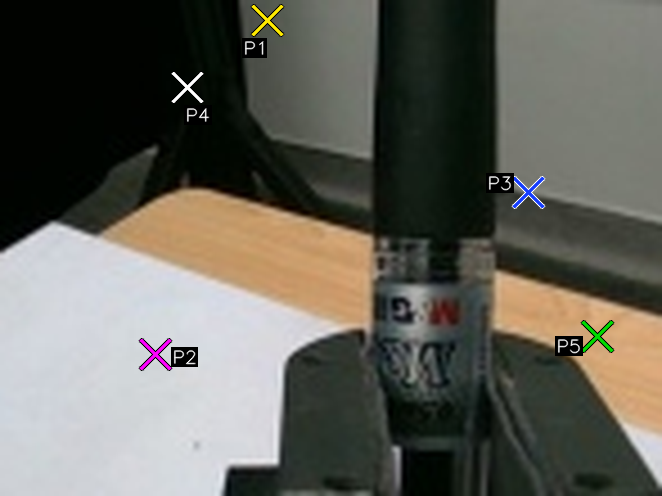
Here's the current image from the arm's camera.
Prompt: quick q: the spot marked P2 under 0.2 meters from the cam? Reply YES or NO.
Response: NO

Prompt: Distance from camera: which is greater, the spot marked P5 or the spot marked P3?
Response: The spot marked P3, I'd say.

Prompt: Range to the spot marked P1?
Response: I'd estimate 1.81 meters.

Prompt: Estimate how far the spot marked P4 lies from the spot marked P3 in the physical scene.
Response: Around 0.59 meters, point to point.

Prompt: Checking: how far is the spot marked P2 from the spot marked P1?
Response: About 1.43 meters.

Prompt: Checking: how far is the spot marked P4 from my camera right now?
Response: Close to 1.48 meters.

